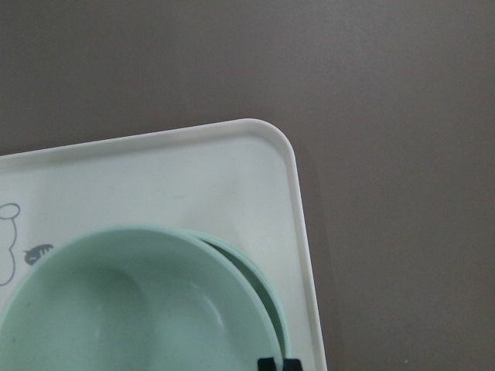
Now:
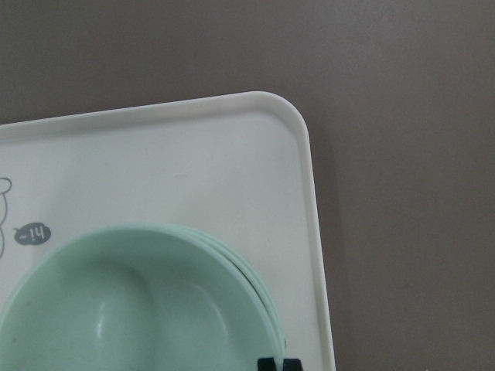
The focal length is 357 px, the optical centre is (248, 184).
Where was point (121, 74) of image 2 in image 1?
[120, 104]
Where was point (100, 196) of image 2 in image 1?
[105, 218]
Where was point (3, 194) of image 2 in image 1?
[12, 219]
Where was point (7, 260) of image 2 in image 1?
[18, 281]
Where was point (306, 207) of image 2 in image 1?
[295, 221]
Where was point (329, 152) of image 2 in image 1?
[313, 171]
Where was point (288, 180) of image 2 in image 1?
[277, 197]
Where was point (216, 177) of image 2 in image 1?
[212, 196]
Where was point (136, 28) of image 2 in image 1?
[132, 60]
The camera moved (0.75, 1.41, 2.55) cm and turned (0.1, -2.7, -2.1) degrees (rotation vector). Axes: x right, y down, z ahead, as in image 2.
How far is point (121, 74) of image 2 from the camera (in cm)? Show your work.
Same point in image 1: (120, 104)
Lens distortion: small
With the camera's turn undone = (120, 104) rotated by (-0.1, 2.7, 2.1) degrees = (142, 102)
Disparity in y = 102 - 74 = 28 px
Pixels from centre = 102 - 184 = -82 px
Depth = (focal length × move down - pixels from centre × move ahead) / disparity = (357 × 1.41 - (-82) × 2.55) / 28 = (503.37 - (-209.1)) / 28 = 712.47 / 28 = 25.4 cm
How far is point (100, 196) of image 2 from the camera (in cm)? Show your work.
Same point in image 1: (105, 218)
Lens distortion: small
With the camera's turn undone = (105, 218) rotated by (-0.1, 2.7, 2.1) degrees = (123, 213)
Disparity in x = 123 - 100 = 23 px
Pixels from centre = 123 - 248 = -125 px
Depth = (focal length × move right - pixels from centre × move ahead) / disparity = (357 × 0.75 - (-125) × 2.55) / 23 = (267.75 - (-318.75)) / 23 = 586.5 / 23 = 25.5 cm
